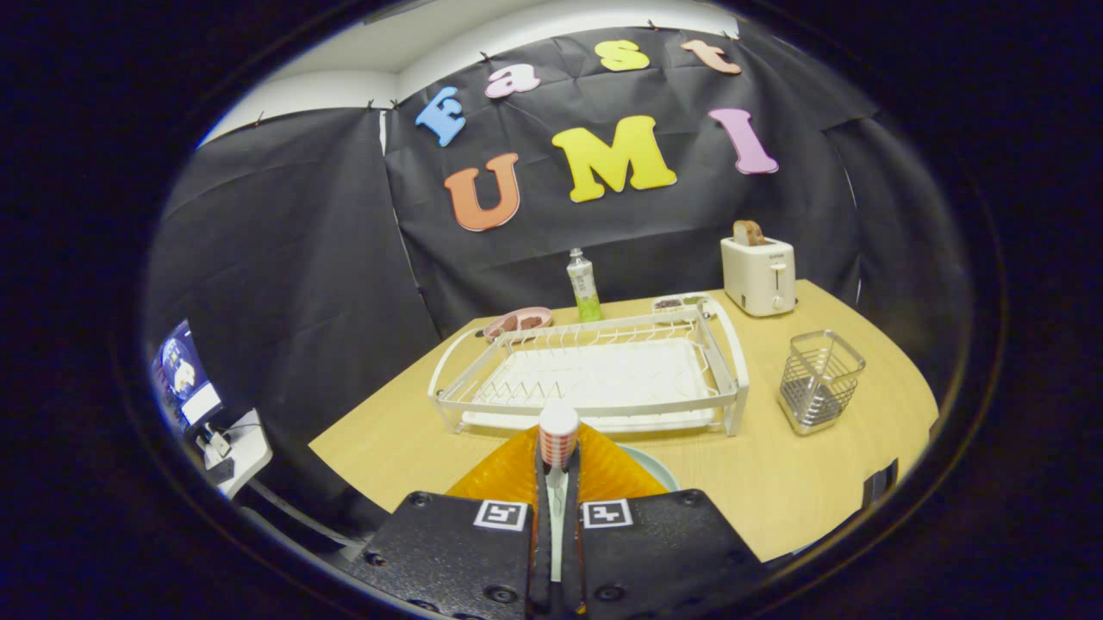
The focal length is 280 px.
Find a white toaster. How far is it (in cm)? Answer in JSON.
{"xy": [758, 273], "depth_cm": 47.3}
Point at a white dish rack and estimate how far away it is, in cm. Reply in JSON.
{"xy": [595, 375], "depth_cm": 46.1}
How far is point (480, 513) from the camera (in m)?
0.057
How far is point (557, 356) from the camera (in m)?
0.549
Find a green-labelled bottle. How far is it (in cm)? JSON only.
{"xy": [583, 287], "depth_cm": 67.6}
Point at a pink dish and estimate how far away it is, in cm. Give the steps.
Location: (521, 316)
Endpoints: (484, 330), (550, 313)
Apparent size = √((550 - 484)² + (330 - 313)²) = 68 px
Physical size ≈ 21.1 cm
Depth = focal length · physical size / apparent size = 280 · 21.1 / 68 = 86.9 cm
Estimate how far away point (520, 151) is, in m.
0.825
